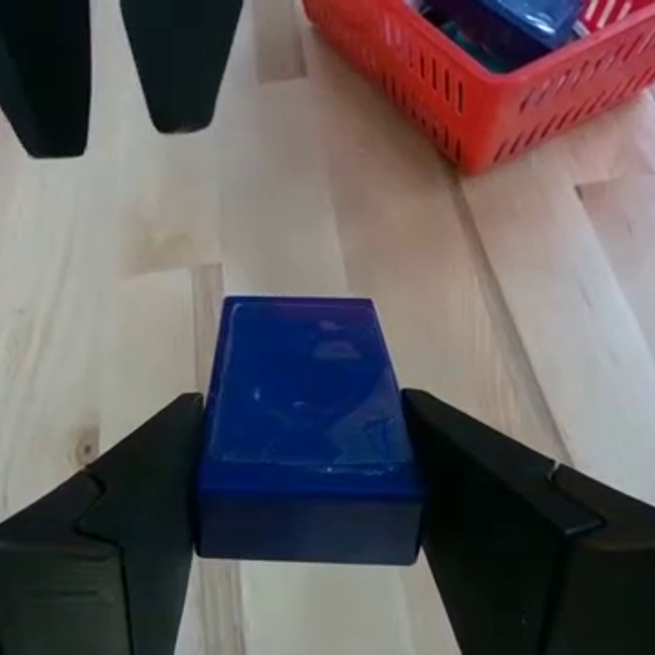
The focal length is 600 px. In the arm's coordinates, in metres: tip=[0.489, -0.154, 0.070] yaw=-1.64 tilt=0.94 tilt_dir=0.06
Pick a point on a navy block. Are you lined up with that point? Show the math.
Navy block: at (312, 423)
Where the gripper would land if it went straight down: (313, 423)
Gap right in the picture ≈ 0.000 m
Gap up in the picture ≈ -0.006 m
Picture right, in the arm's axes = (cos(yaw), sin(yaw)) = (cos(-1.64), sin(-1.64)) = (-0.069, -0.998)
Picture up, in the arm's axes = (-sin(yaw), cos(yaw)) = (0.998, -0.069)
Move = gap right · picture right + gap up · picture up = 0.000 · (-0.069, -0.998) + (-0.006) · (0.998, -0.069) = (-0.006, 0.000) m
Target = tip + move = (0.489, -0.154) + (-0.006, 0.000) = (0.483, -0.154) m
Distance to move = √((-0.006)² + 0.000²) = 0.006 m
Lined up (within 0.02 m)? 0.006 < 0.02, so yes
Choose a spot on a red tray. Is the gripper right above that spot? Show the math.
Red tray: at (534, 100)
Where the gripper would land if it went straight down: (313, 423)
Gap right in the picture ≈ 0.075 m
Gap up in the picture ≈ 0.123 m
Picture right, in the arm's axes = (cos(yaw), sin(yaw)) = (cos(-1.64), sin(-1.64)) = (-0.069, -0.998)
Picture up, in the arm's axes = (-sin(yaw), cos(yaw)) = (0.998, -0.069)
Move = gap right · picture right + gap up · picture up = 0.075 · (-0.069, -0.998) + 0.123 · (0.998, -0.069) = (0.118, -0.083) m
Target = tip + move = (0.489, -0.154) + (0.118, -0.083) = (0.607, -0.237) m
Distance to move = √(0.118² + (-0.083)²) = 0.144 m
Lined up (within 0.02 m)? 0.144 ≥ 0.02, so no
